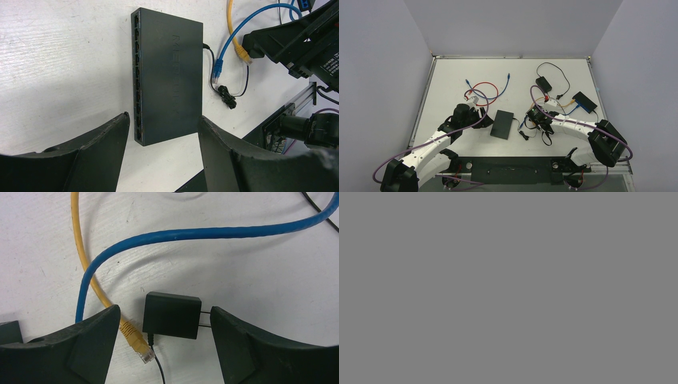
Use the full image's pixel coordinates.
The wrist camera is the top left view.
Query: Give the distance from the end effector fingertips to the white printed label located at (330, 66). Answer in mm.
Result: 258 millimeters.
